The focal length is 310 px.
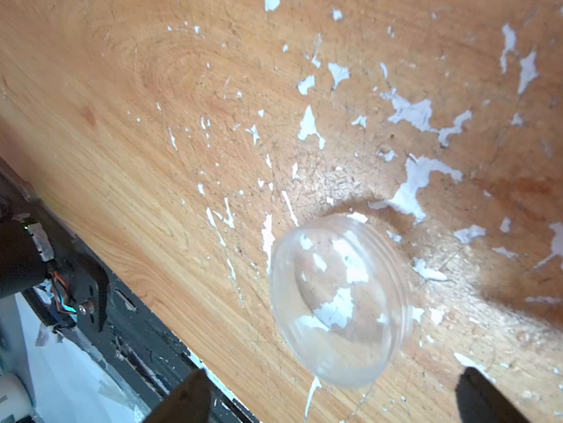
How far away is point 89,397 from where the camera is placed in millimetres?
429

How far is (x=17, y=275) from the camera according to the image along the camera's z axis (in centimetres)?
32.5

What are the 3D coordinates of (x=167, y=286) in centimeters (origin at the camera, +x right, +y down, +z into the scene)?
(-7.9, 5.0, 24.3)

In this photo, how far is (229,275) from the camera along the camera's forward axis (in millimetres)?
196

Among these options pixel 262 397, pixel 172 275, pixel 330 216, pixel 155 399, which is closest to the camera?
pixel 330 216

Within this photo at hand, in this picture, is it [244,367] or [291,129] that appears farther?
[244,367]

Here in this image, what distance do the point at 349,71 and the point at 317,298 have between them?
0.326 feet

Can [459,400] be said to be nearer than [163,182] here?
Yes

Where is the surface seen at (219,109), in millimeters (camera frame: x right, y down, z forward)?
(-30, -48, 164)

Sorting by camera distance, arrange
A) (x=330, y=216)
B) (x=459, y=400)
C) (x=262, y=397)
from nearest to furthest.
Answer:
1. (x=459, y=400)
2. (x=330, y=216)
3. (x=262, y=397)

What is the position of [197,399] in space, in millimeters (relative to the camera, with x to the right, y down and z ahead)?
(-22, 49, 92)

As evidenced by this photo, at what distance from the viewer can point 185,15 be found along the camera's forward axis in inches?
6.36

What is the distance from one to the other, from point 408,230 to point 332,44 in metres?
0.073

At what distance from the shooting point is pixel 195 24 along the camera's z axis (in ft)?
0.521

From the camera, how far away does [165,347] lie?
0.276 meters

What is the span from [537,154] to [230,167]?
0.446 ft

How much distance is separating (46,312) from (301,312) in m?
0.372

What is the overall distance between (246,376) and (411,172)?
170 mm

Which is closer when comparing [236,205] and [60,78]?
[236,205]

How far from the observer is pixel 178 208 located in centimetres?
20.8

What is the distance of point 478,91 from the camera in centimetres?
9.0

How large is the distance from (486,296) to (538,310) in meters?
0.016

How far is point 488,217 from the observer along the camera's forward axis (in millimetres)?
97
